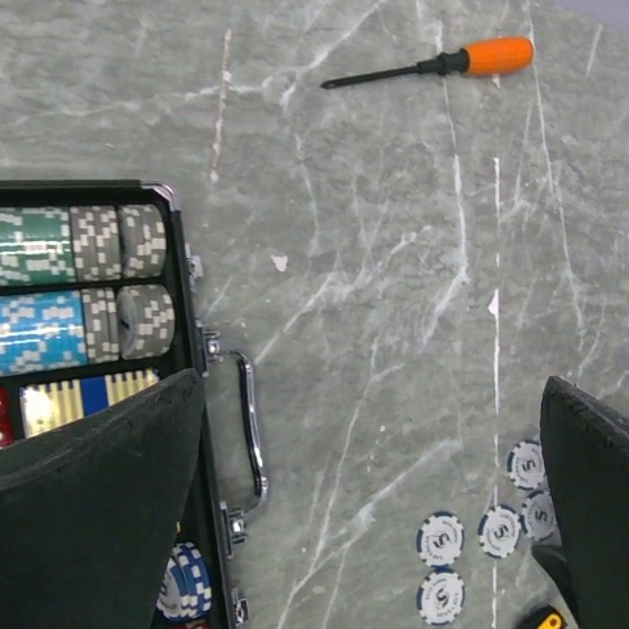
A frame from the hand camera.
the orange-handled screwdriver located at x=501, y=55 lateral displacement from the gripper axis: Right: 9 cm.
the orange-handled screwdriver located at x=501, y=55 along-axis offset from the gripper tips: 37 cm.
